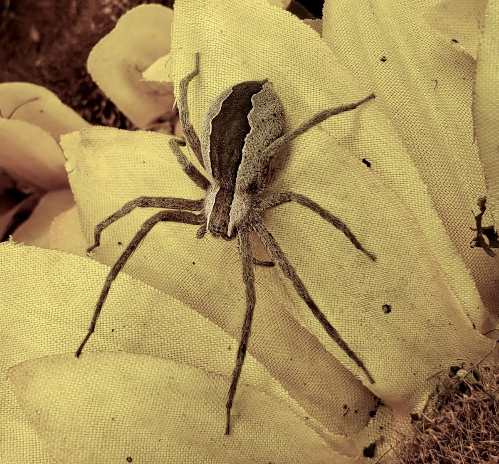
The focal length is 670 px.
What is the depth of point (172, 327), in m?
0.059
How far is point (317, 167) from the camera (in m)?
0.062
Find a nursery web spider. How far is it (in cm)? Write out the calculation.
Location: (234, 194)
Endpoints: (225, 433), (234, 86)
Size in the image = sqrt((234 - 225)**2 + (433 - 86)**2) = 347 px
Real size ~ 3.3 cm
Depth = focal length * real size / size in the image = 670 * 3.3 / 347 = 6.4 cm
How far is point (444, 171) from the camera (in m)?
0.060
